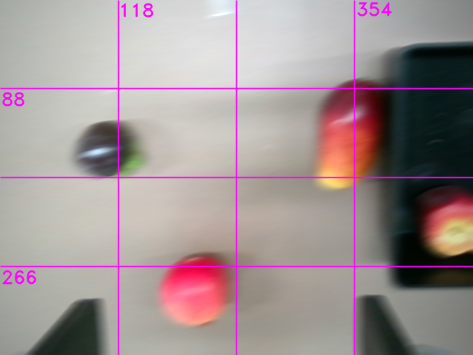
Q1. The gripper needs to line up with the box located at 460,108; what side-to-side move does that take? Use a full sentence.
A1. Centering the tool tip on the box located at 460,108 calls for a sideways translation of 23.0 centimetres to the right.

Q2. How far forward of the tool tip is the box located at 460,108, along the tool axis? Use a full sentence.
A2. The gripper's remaining advance to be level with the box located at 460,108 is 32.4 centimetres.

